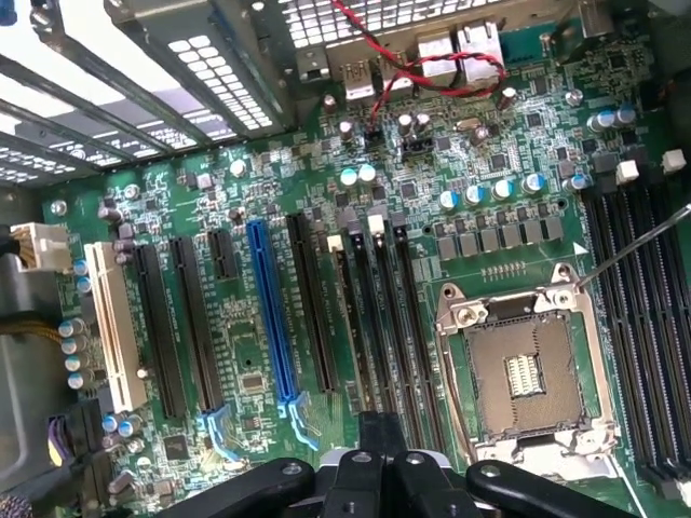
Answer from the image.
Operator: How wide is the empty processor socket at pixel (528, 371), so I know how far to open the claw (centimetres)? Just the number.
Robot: 4.9
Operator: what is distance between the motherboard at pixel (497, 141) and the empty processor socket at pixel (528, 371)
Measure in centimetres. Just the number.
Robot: 11.5
